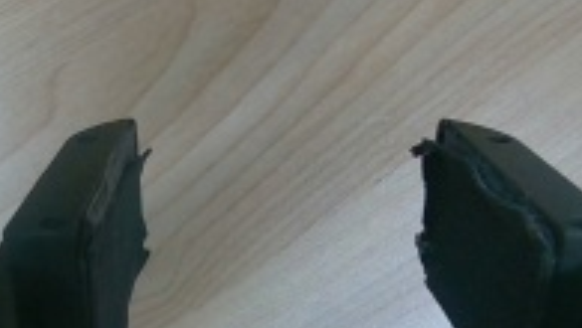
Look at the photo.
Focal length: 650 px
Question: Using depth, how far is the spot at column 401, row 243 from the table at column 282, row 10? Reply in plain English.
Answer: I'd say 0.083 metres.

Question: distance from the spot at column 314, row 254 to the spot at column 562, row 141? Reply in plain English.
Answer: I get 0.089 metres.

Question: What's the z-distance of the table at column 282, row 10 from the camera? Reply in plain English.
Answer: About 0.210 metres.

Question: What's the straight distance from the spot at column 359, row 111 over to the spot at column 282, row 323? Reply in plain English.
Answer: Estimated: 0.070 metres.

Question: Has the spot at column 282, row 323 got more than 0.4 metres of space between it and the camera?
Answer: Nope

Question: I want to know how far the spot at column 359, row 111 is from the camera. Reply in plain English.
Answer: Looks like 0.208 metres.

